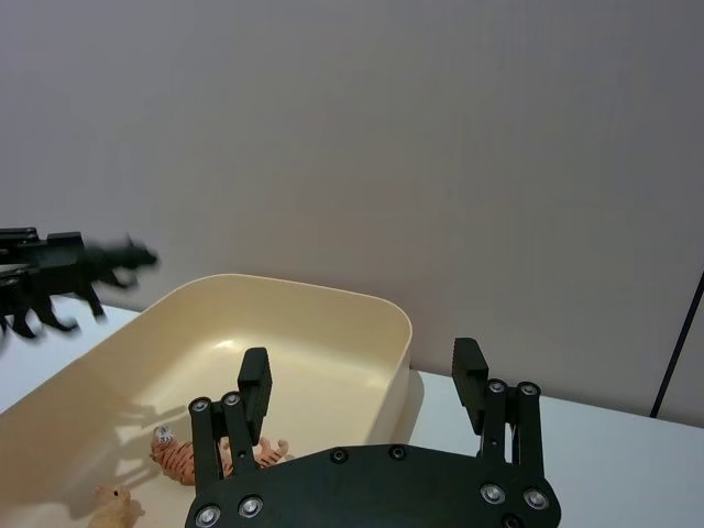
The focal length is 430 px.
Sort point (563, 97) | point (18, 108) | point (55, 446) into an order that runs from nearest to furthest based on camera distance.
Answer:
point (563, 97) < point (55, 446) < point (18, 108)

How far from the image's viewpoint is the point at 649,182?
278 mm

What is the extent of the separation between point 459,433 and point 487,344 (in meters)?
0.082

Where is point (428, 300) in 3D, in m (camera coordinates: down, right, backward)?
(0.032, 0.069, -0.386)

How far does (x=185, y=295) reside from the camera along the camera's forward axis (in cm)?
43.5

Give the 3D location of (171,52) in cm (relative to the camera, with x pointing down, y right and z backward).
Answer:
(-17.4, -14.7, -35.2)

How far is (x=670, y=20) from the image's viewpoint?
236 mm

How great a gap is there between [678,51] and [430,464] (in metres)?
0.271

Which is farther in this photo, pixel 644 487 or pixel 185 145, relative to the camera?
pixel 185 145

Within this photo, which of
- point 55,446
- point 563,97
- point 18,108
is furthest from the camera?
point 18,108

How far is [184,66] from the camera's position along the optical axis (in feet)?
1.162

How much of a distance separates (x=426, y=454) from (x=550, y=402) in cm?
31.4

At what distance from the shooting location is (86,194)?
47.3 cm

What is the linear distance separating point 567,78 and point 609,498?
0.945 feet

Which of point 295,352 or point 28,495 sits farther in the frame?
point 295,352

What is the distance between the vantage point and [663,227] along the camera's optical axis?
0.288 m

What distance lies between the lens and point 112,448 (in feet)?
1.189

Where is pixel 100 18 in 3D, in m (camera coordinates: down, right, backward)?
(-0.207, -0.210, -0.360)

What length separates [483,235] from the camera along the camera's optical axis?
0.337 metres

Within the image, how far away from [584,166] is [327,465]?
0.266 meters

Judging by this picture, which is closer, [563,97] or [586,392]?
[563,97]

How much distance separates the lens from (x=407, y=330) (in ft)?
1.183

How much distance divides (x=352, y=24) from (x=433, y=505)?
29.3 centimetres
